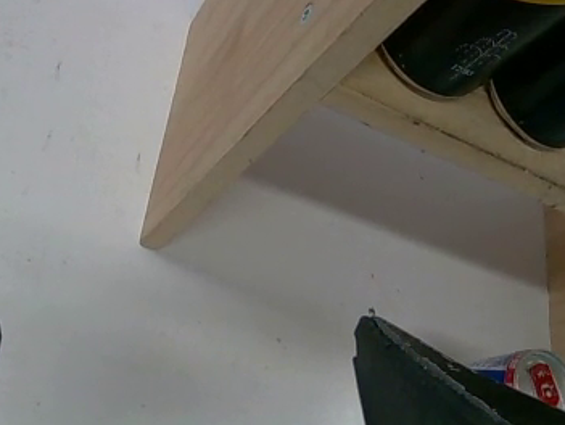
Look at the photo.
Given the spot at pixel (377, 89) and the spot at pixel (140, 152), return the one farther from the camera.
the spot at pixel (140, 152)
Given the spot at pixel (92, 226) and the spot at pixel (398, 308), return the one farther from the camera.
the spot at pixel (398, 308)
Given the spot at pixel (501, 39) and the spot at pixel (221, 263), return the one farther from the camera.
the spot at pixel (221, 263)
